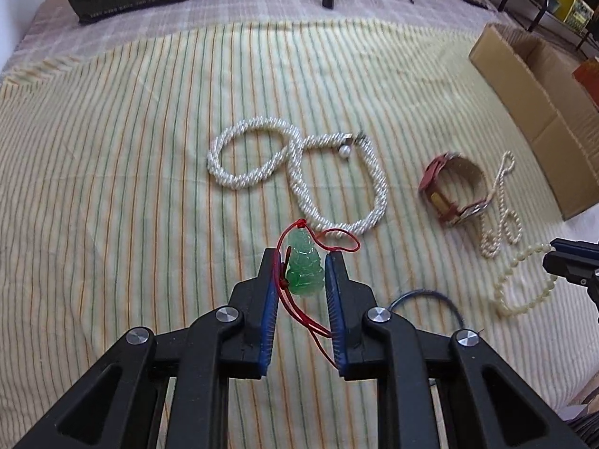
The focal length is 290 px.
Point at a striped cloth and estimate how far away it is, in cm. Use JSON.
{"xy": [87, 217], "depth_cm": 16.3}
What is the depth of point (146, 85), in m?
0.225
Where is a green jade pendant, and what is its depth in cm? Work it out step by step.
Location: (303, 269)
Endpoints: (288, 262), (320, 262)
Size in pixels = 320 - 288 = 32 px
True size ≈ 1.4 cm
Distance = focal length · true size / size in pixels = 290 · 1.4 / 32 = 12.7 cm
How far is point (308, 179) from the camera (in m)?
0.204
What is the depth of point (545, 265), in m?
0.153
